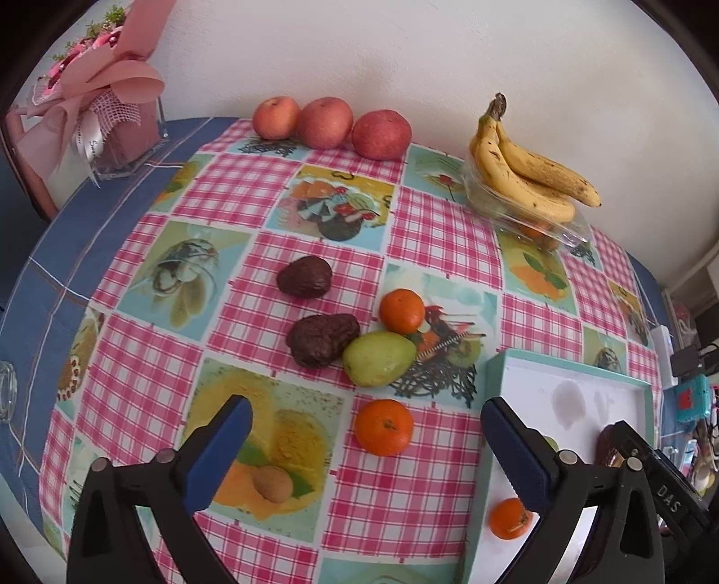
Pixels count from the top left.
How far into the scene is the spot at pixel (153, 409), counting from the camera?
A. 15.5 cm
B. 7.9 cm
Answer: A
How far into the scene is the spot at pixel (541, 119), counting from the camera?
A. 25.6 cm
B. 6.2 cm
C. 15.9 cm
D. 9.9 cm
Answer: A
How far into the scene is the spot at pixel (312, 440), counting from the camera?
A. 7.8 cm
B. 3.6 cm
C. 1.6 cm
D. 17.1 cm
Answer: D
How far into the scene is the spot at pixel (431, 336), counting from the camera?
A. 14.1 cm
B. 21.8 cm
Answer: B
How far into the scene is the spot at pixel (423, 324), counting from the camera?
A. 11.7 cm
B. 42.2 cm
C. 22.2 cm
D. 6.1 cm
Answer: C
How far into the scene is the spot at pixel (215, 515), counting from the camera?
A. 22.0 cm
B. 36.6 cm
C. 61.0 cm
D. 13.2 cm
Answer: D
